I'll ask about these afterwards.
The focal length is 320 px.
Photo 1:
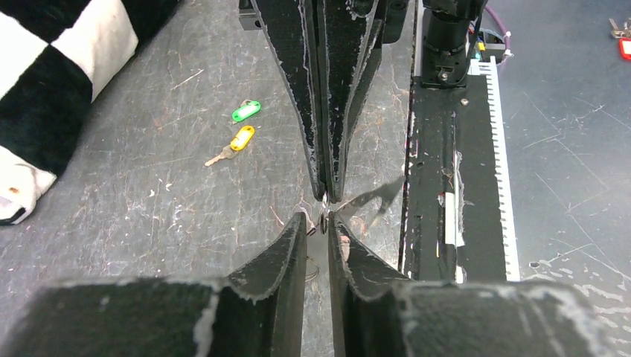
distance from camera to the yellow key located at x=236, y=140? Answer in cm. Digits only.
48
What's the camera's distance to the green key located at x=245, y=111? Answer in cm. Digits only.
51
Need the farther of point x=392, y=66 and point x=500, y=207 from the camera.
point x=392, y=66
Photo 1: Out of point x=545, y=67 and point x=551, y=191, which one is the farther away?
point x=545, y=67
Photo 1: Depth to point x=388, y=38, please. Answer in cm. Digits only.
15
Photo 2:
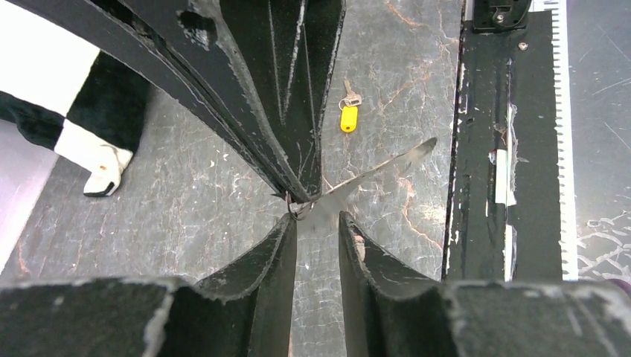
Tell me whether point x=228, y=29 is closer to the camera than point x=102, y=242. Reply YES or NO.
YES
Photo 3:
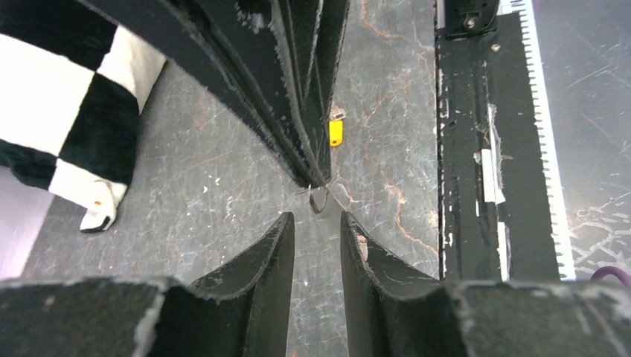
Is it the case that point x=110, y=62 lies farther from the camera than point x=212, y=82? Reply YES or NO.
YES
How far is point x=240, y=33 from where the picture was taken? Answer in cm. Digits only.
8
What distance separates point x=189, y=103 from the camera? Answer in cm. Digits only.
60
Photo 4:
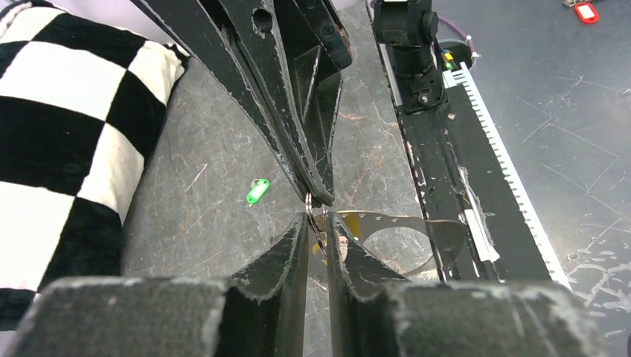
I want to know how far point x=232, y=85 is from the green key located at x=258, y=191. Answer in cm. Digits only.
42
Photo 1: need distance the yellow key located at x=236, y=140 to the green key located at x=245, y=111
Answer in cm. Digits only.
6
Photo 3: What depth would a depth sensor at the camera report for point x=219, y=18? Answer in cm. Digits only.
8
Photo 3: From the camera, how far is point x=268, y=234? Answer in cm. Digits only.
12
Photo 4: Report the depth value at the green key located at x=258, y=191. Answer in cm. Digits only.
55
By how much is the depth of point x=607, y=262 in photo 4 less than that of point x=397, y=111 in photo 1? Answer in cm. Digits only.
14
